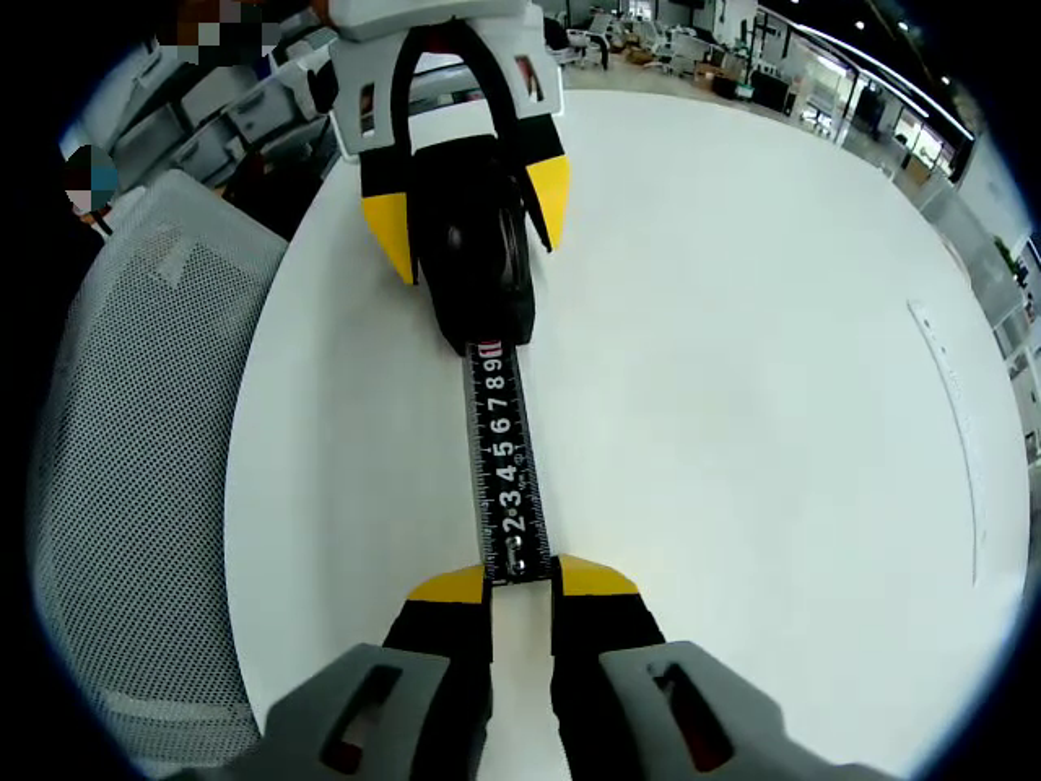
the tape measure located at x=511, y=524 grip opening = 2.4 cm
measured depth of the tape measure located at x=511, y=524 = 11.8 cm
